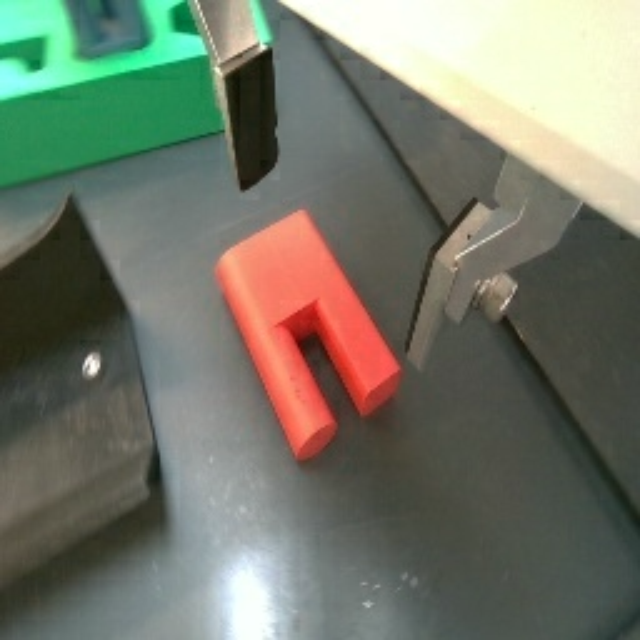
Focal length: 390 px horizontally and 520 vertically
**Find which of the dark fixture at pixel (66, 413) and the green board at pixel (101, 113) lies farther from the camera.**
It would be the green board.

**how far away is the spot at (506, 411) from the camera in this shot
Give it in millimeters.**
Approximately 215 millimetres.

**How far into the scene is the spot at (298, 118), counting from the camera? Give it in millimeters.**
Depth: 324 millimetres.

